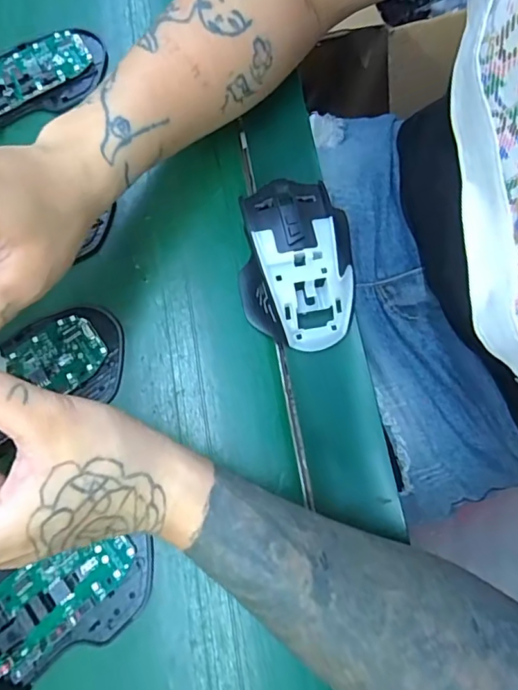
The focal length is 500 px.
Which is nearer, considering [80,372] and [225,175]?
[80,372]

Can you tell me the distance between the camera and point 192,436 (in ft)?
1.042

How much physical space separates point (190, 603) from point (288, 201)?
0.256 metres

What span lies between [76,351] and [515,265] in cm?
27.6

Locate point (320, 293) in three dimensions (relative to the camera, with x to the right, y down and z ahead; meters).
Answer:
(0.039, -0.034, 0.326)

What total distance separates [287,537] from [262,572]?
0.062 feet

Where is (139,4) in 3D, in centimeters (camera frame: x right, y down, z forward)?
(-10.0, -28.7, 39.6)

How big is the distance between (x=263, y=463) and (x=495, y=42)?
0.260m

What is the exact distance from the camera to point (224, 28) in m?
0.285

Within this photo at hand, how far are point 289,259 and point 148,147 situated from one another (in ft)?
0.352

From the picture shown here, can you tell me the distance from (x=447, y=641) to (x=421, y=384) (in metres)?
0.261

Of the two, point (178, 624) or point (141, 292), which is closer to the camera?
point (178, 624)

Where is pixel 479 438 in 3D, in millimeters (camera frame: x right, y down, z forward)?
(194, 82, 467)

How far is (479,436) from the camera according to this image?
466 millimetres

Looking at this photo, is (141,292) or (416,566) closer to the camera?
(416,566)

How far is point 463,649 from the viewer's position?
9.16 inches

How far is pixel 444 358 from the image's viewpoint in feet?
1.513

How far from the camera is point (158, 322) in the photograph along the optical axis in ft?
1.100

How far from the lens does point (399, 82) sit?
59.3 cm

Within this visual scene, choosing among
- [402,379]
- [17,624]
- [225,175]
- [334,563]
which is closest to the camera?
[334,563]

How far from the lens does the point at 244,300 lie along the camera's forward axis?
13.08 inches

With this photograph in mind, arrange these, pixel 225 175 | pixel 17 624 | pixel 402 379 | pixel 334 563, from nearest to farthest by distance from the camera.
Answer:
pixel 334 563, pixel 17 624, pixel 225 175, pixel 402 379

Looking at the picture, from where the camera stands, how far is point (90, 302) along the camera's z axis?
13.02 inches
